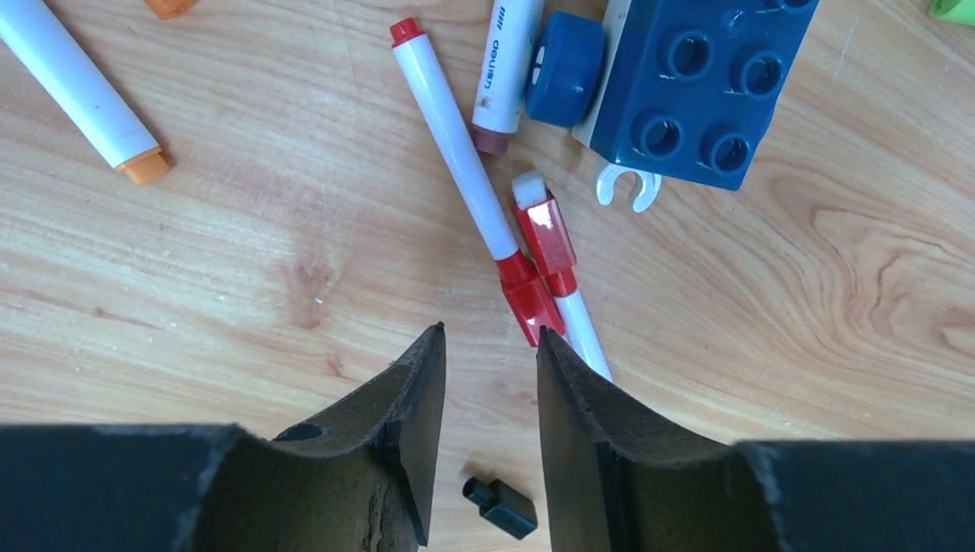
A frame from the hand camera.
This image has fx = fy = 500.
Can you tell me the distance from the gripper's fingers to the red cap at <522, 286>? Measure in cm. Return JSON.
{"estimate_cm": 2.3}
